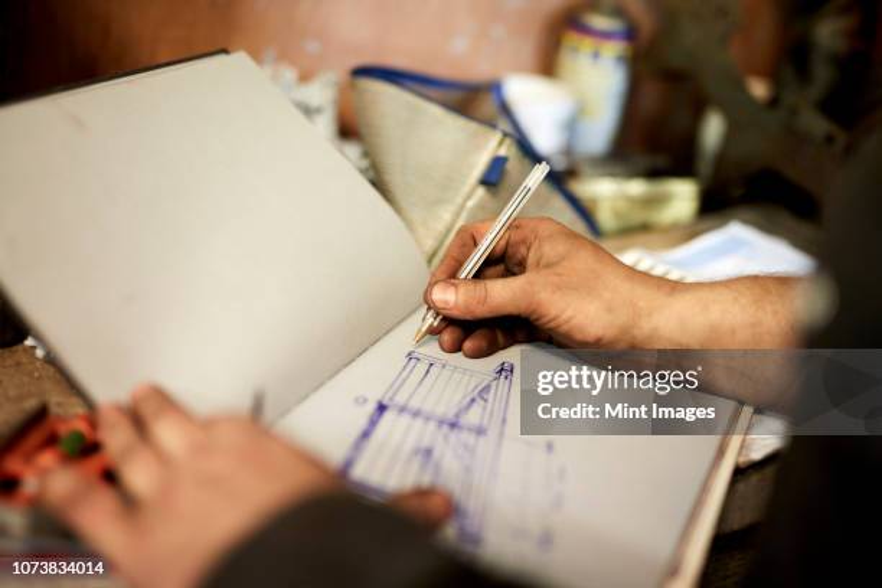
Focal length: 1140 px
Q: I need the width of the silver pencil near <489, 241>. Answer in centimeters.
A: about 0.8 centimeters
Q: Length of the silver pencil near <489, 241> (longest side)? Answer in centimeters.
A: about 13.0 centimeters
